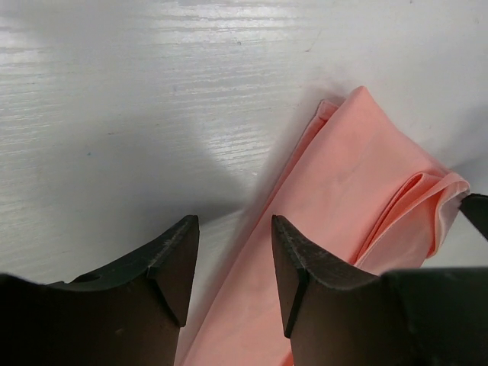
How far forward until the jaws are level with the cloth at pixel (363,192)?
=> 0.037m.
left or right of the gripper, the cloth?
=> Right.
